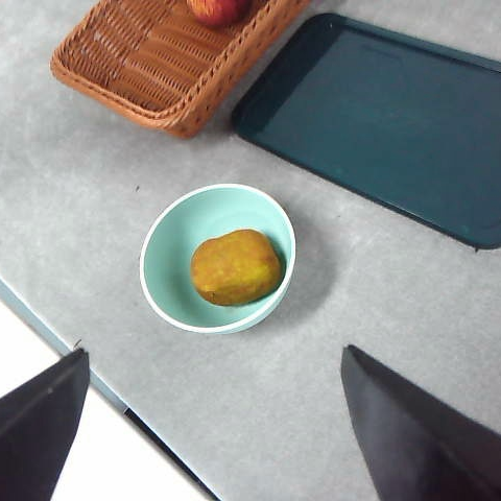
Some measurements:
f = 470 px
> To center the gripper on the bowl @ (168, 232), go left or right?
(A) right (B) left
B
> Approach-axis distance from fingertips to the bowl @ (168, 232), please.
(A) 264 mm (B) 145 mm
A
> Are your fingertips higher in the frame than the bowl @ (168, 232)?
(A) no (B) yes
A
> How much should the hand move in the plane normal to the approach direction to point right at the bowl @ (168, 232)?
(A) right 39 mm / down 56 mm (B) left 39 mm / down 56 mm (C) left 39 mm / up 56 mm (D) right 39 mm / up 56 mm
B
